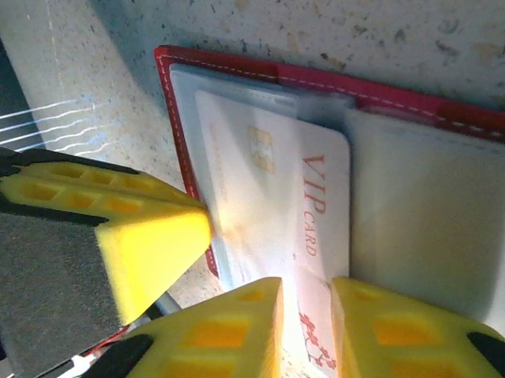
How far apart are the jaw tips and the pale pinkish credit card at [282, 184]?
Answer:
3 cm.
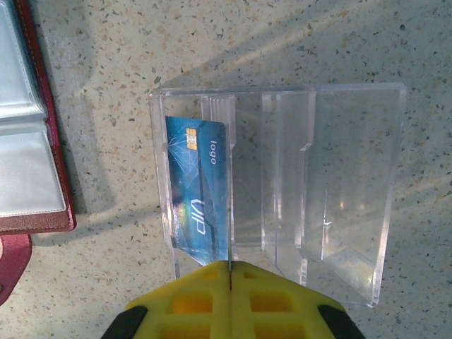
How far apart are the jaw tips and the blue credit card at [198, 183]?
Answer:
6 cm.
